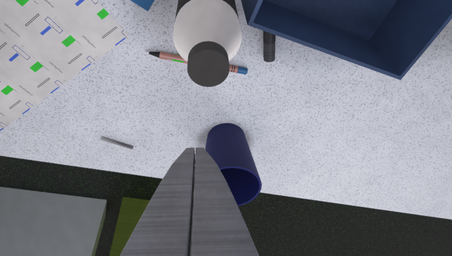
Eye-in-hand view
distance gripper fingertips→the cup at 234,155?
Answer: approx 24.0 cm
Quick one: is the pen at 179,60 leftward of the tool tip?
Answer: yes
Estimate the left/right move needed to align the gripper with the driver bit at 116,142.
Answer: Probably 13.7 cm left.
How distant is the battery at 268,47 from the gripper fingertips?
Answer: The gap is 24.7 cm.
